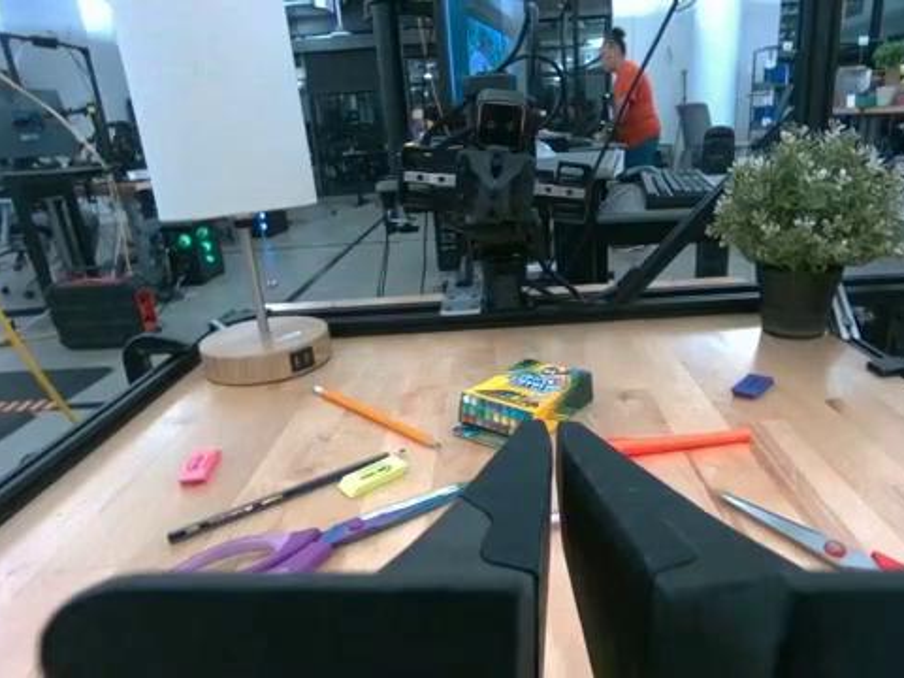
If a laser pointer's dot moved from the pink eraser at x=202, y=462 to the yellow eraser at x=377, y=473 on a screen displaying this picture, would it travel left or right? right
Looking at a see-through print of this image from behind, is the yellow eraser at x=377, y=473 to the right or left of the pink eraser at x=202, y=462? left
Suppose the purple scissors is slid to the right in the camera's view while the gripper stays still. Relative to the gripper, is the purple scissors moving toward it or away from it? toward it
